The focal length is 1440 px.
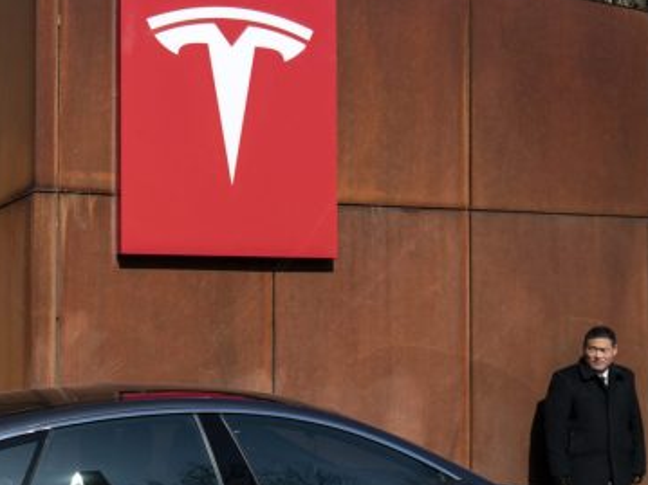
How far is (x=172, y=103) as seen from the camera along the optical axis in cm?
901

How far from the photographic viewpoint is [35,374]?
8.55 m

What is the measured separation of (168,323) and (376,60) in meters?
2.35

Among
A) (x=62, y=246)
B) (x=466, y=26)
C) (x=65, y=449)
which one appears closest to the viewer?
(x=65, y=449)

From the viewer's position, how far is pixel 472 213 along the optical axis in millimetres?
10247

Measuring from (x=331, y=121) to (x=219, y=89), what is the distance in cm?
84

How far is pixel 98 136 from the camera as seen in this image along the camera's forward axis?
8.89 metres

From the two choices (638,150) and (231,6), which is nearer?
(231,6)

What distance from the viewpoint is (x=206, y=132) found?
9104 mm

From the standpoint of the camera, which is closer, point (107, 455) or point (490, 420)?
point (107, 455)

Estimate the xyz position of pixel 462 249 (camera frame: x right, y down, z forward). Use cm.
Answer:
(95, 5, 1018)

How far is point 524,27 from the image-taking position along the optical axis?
1051 cm

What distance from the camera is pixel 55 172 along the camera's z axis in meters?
8.72

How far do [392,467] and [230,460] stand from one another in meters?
0.67

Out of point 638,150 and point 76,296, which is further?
point 638,150

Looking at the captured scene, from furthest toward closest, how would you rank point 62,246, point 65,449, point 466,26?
point 466,26
point 62,246
point 65,449

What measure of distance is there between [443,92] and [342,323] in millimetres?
1800

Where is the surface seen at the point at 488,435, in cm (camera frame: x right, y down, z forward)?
(112, 133, 1006)

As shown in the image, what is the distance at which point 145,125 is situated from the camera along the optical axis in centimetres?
892

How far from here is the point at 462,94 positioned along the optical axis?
10270mm

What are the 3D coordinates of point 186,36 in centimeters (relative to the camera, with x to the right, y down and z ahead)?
(-86, -129, 908)

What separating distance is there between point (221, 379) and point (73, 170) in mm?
1642

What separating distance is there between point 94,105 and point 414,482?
420cm
